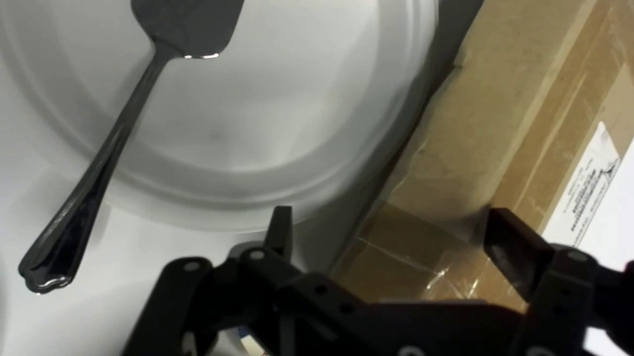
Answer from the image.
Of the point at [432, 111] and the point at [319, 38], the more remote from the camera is the point at [319, 38].
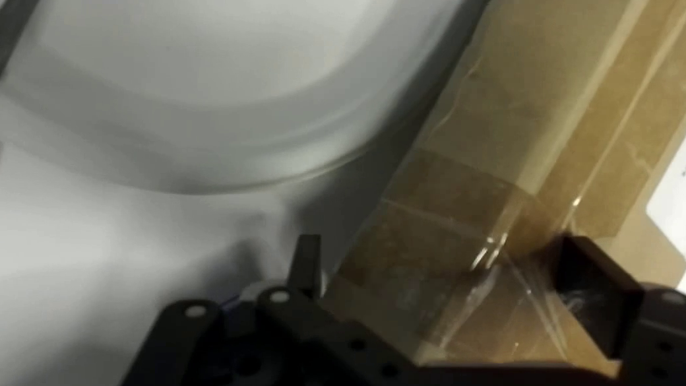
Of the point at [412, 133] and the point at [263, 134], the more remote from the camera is the point at [412, 133].
